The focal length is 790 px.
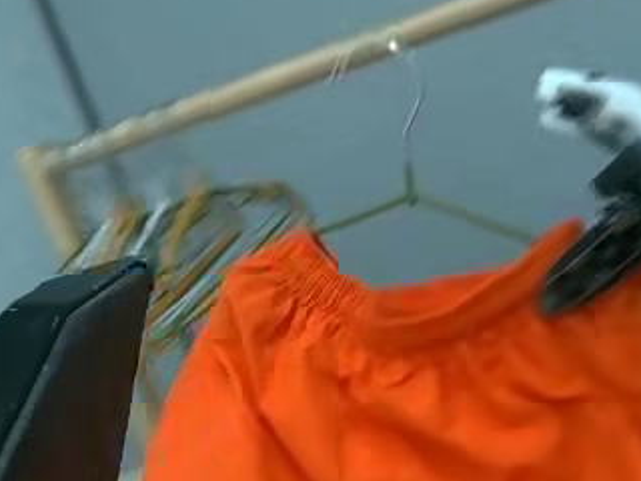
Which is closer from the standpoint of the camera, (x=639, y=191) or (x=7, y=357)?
(x=7, y=357)

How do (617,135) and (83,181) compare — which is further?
(83,181)

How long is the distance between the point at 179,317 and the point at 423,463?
348 millimetres

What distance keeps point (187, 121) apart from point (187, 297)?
16.6 centimetres

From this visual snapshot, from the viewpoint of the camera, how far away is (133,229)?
779 mm

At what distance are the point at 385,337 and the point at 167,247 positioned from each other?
0.356m

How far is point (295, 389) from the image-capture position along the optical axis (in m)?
0.467

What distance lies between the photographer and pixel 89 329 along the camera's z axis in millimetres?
82

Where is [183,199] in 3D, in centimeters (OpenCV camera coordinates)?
(-13.4, -4.0, 77.7)

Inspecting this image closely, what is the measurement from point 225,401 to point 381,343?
10.4 cm

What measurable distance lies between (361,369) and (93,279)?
15.03 inches

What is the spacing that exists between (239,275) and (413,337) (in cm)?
12.5

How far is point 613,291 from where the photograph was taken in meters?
0.431

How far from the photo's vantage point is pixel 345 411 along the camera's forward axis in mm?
463

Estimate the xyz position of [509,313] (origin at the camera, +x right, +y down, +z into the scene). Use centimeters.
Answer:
(10.7, 4.1, 44.8)

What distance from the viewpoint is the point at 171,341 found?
712 millimetres

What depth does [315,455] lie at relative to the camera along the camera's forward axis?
0.450 m

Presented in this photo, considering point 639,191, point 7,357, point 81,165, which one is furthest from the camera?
point 81,165

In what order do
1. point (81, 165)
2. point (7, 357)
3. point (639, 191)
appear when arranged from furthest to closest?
point (81, 165), point (639, 191), point (7, 357)

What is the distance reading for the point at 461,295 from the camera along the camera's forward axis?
0.450 meters

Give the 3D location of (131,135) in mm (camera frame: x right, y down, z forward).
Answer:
(-177, -99, 743)

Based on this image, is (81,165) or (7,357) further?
(81,165)

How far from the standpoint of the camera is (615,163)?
400 millimetres
